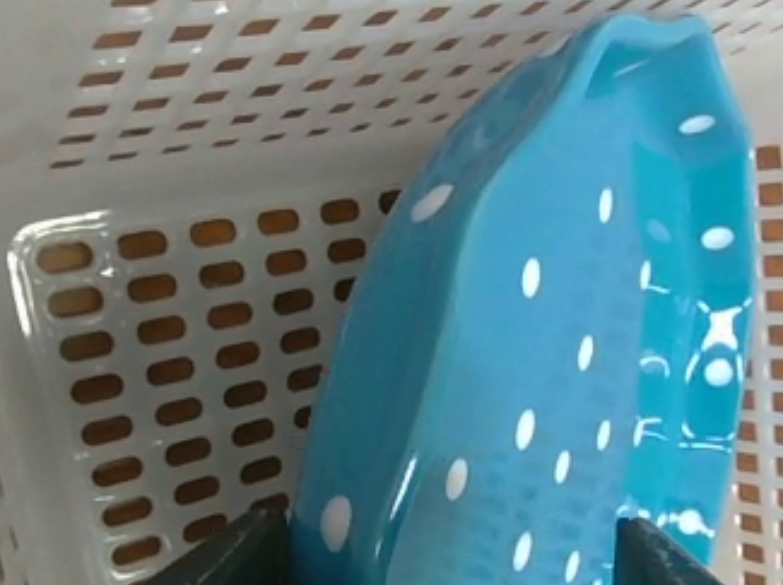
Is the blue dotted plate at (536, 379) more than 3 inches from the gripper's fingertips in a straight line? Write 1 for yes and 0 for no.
0

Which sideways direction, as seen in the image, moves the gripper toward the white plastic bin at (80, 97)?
Left

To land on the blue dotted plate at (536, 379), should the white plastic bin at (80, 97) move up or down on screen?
Down

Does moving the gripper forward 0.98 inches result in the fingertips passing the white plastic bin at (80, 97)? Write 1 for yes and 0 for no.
0

